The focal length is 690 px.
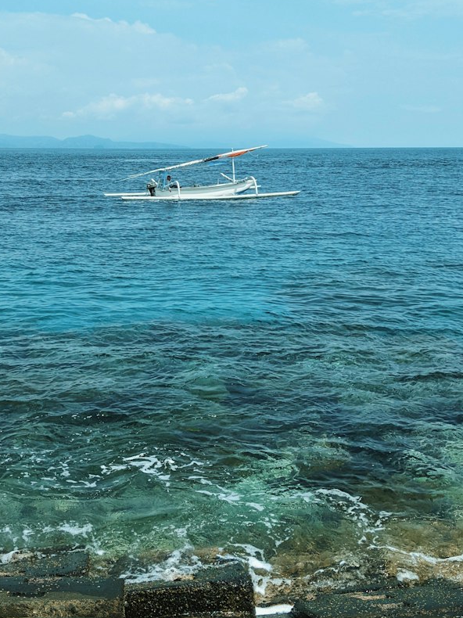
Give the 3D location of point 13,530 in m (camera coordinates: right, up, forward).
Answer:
(-3.30, -3.33, 10.68)

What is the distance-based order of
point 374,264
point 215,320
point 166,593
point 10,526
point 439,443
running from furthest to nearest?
point 374,264 > point 215,320 > point 439,443 > point 10,526 > point 166,593

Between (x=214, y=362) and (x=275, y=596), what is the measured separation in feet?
30.3

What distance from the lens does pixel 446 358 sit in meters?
18.9

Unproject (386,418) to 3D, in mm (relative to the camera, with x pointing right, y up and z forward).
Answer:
(3213, -2254, 15047)

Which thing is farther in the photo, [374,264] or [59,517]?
[374,264]

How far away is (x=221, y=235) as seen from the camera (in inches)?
1687

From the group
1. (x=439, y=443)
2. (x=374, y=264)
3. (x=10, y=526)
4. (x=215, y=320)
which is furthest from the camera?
(x=374, y=264)

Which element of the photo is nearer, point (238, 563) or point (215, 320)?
point (238, 563)

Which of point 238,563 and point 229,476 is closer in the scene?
point 238,563

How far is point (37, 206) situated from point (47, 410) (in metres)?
47.3

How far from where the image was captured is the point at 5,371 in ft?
56.1

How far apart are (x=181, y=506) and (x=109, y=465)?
1.97 m

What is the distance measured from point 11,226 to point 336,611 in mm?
40927

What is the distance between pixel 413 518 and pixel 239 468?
308 centimetres

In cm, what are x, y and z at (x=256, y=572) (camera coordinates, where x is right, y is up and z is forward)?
(31, -351, 980)

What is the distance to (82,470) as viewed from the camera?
1260 centimetres

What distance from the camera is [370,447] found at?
45.0ft

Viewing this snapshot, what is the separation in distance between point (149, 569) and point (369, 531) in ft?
11.1

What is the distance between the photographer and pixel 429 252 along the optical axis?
3594 cm

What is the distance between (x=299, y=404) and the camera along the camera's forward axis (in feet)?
51.5

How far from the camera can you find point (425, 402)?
1602 centimetres

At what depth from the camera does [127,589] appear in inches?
319
